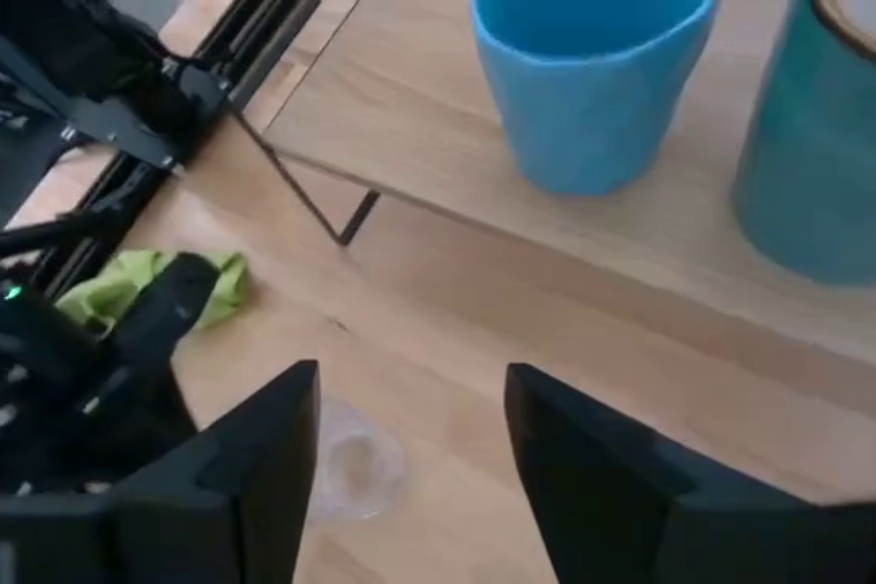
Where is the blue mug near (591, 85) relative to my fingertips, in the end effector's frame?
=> 6.7 cm to the right, 5.8 cm up, 10.5 cm forward.
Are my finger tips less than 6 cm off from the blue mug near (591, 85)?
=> No.
